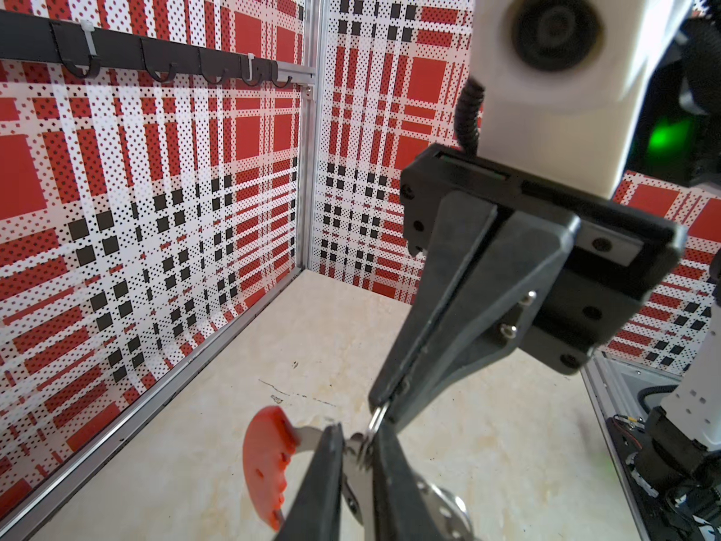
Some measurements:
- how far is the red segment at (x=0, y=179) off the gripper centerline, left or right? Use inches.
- left by 13 in
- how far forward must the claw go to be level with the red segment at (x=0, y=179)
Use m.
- 0.23 m
